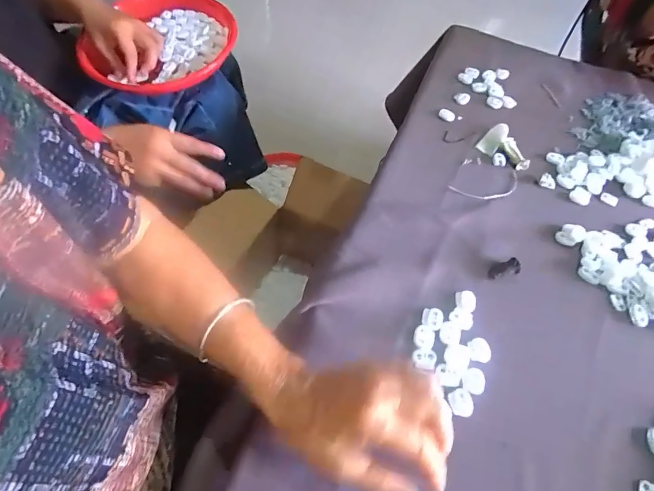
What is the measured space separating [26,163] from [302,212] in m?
0.643

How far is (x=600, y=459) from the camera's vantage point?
32.8 cm

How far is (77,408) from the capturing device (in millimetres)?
225

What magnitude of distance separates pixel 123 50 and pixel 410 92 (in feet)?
1.632

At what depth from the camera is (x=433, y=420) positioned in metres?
0.278

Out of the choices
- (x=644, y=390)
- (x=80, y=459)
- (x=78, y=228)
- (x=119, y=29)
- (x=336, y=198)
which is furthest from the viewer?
(x=336, y=198)

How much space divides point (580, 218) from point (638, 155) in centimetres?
13.7

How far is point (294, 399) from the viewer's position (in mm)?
292

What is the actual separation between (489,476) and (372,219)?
0.269m

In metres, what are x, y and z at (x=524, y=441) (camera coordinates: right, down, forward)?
(0.162, 0.161, 0.330)

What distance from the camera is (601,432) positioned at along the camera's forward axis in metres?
0.341

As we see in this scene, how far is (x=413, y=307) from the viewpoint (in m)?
0.395

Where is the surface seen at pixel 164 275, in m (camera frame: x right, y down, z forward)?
(-0.130, 0.024, 0.333)

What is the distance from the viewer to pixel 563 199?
1.596ft

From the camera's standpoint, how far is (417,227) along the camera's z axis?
1.481ft

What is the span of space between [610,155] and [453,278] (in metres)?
0.297

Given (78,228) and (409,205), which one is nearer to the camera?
(78,228)

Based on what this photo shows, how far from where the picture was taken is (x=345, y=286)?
404 mm

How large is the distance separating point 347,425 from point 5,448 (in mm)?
181

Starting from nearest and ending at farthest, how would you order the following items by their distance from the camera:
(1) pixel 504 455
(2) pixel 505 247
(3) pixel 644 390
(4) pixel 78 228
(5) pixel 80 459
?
1. (5) pixel 80 459
2. (4) pixel 78 228
3. (1) pixel 504 455
4. (3) pixel 644 390
5. (2) pixel 505 247

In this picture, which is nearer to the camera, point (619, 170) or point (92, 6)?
point (619, 170)

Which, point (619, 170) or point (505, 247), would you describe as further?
point (619, 170)

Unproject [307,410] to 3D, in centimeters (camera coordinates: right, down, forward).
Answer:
(-1.3, 11.5, 28.5)
